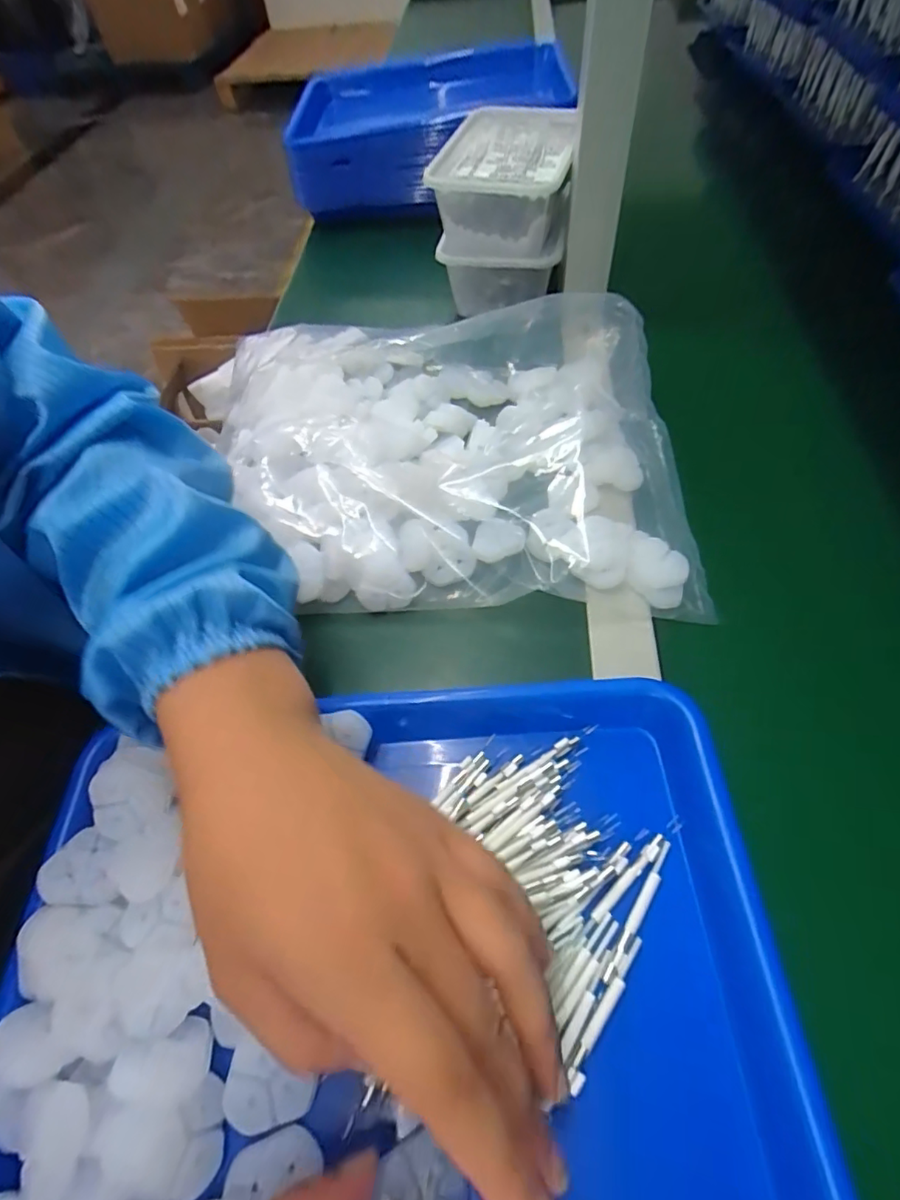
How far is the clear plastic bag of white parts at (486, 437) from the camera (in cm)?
41.6
